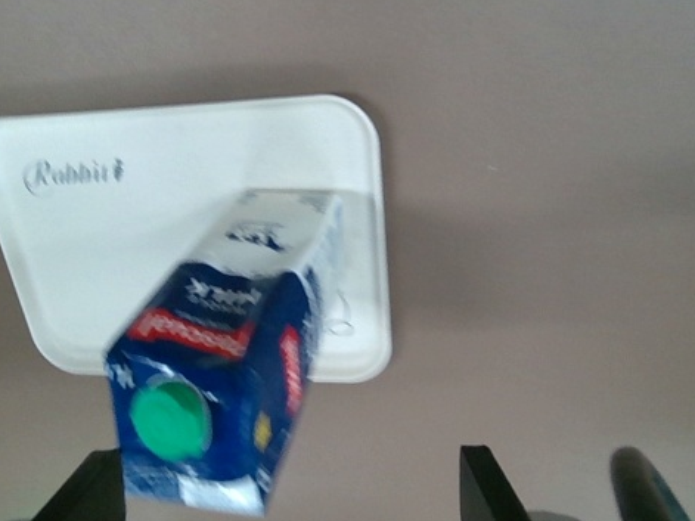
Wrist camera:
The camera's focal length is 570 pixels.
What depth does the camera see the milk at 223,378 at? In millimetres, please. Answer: Roughly 223 millimetres
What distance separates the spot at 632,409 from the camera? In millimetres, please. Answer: Roughly 435 millimetres
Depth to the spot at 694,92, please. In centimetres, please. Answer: Roughly 33.7 centimetres
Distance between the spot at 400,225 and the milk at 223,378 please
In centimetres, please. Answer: Roughly 20.8 centimetres
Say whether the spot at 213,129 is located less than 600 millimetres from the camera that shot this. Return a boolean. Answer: True
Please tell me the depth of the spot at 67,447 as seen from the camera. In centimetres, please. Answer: Roughly 53.6 centimetres
